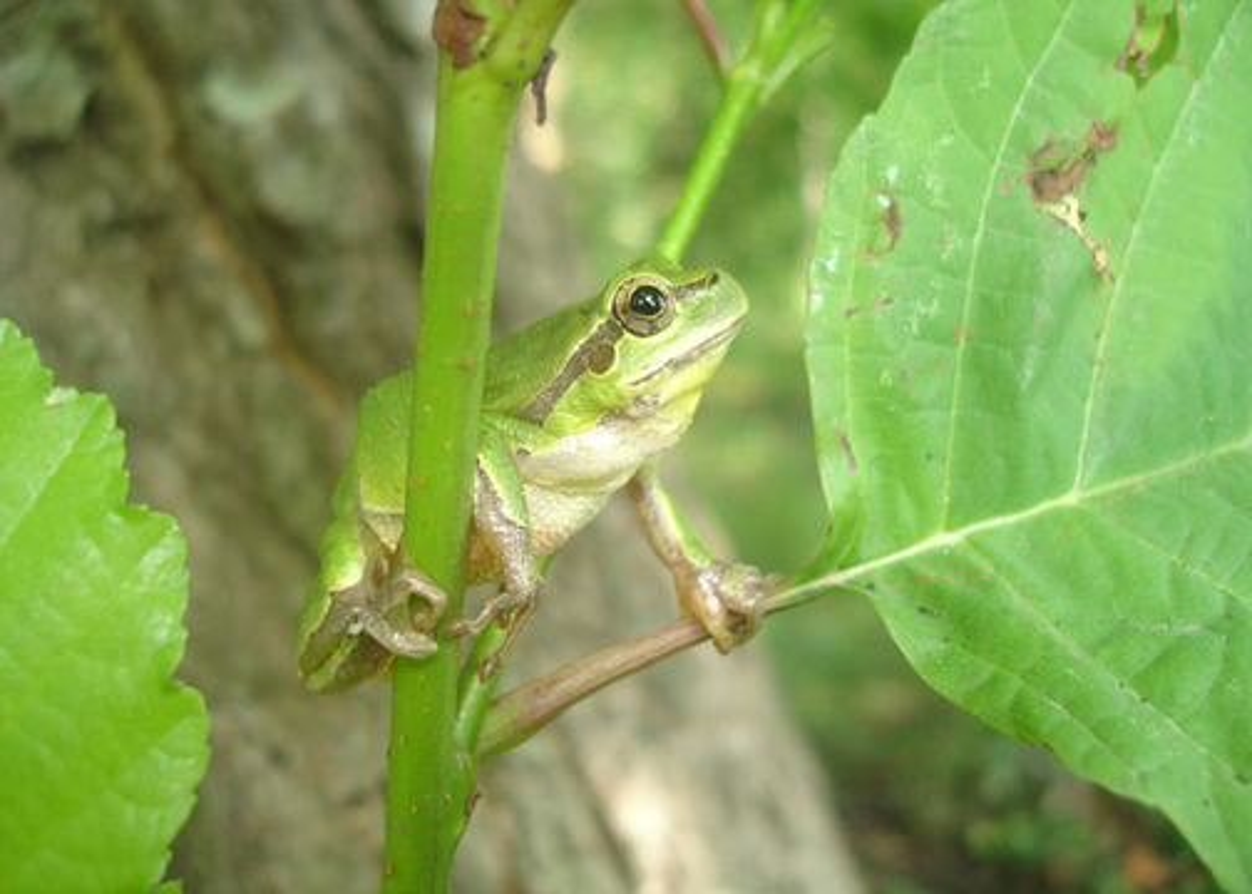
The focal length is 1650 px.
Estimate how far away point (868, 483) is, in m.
0.109
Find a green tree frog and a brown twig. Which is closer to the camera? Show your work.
Green tree frog: pixel (537, 475), depth ≈ 12.6 cm
Brown twig: pixel (580, 684), depth ≈ 10.3 cm
Comparison: 10.3 < 12.6
Closer to the camera: brown twig
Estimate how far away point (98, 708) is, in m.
0.089
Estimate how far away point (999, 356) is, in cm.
10.7
